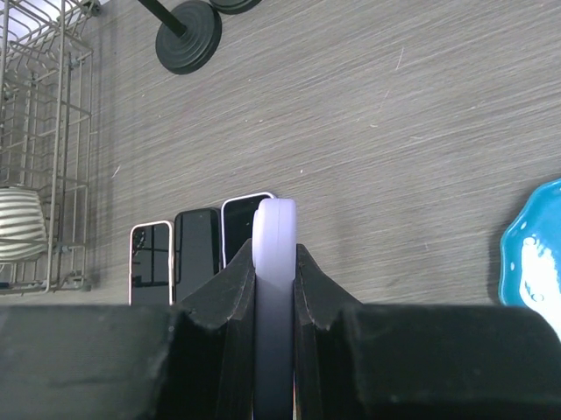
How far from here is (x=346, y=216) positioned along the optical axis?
375 millimetres

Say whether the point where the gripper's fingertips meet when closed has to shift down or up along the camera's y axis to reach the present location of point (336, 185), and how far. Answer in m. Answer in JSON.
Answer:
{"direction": "up", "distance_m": 0.046}

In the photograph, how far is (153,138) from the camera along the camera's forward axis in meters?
0.507

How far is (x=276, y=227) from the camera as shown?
109 mm

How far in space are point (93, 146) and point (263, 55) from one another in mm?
321

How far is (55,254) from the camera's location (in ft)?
1.811

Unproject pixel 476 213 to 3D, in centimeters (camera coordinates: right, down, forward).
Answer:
(18.6, 0.3, 32.5)

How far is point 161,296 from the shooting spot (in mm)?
444

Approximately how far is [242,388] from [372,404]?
2.24 inches

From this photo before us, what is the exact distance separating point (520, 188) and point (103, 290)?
1.755ft

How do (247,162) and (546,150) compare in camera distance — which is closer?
(546,150)

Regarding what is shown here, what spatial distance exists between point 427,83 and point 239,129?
22.8cm

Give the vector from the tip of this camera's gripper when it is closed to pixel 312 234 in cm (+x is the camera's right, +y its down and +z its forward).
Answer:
(3.7, 1.0, 23.7)

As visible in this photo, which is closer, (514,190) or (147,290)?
(514,190)

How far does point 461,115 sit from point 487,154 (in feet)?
0.155

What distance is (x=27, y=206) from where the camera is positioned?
446 mm

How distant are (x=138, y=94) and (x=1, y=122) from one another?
0.295 meters

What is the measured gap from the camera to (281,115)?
42.6 centimetres

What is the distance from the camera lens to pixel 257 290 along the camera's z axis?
0.104 meters

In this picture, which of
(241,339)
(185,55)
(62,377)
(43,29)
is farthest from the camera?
(43,29)

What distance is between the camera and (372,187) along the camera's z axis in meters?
0.368

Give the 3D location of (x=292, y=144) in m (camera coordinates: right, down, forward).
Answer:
(0.013, -0.078, 0.414)

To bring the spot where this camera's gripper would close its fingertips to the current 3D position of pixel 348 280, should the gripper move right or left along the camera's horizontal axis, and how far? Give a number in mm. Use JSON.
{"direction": "right", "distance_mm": 73}

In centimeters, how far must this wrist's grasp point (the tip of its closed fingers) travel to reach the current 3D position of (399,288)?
23.6

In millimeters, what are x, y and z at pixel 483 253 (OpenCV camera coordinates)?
(188, 41, 318)

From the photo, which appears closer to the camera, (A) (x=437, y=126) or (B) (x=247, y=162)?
(A) (x=437, y=126)

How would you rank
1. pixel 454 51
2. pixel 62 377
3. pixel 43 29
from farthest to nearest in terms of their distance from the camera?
1. pixel 43 29
2. pixel 454 51
3. pixel 62 377
